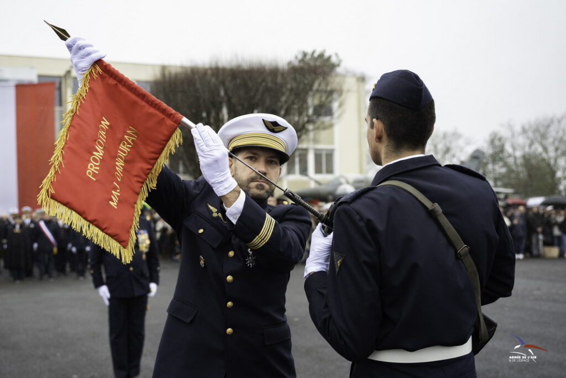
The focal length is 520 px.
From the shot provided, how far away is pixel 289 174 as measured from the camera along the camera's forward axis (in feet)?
117

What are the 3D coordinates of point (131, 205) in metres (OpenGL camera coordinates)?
(-0.76, -0.08, -2.60)

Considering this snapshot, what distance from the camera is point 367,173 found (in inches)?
1575

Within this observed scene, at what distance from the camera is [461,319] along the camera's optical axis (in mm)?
1873

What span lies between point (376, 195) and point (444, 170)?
1.15 ft

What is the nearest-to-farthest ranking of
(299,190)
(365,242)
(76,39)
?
(365,242)
(76,39)
(299,190)

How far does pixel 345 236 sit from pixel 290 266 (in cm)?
77

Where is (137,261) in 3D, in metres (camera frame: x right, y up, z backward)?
(-1.62, -0.81, -5.75)

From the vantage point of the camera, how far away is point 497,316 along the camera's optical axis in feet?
28.0

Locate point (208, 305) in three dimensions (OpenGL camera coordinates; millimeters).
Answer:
(-370, -576, -2559)

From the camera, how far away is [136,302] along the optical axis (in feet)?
18.6

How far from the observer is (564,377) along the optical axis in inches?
204

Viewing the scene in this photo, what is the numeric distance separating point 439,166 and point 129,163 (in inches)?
59.8

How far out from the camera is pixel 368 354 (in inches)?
72.9

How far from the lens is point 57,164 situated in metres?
2.53

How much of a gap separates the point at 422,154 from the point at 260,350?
125 centimetres

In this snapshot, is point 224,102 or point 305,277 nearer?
point 305,277

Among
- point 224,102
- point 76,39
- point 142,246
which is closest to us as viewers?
point 76,39

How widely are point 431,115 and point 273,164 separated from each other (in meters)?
1.09

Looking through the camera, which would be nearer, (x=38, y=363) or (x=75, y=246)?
(x=38, y=363)

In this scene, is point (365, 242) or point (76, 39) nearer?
point (365, 242)

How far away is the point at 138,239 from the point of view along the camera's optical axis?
600cm

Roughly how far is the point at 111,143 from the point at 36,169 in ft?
3.63
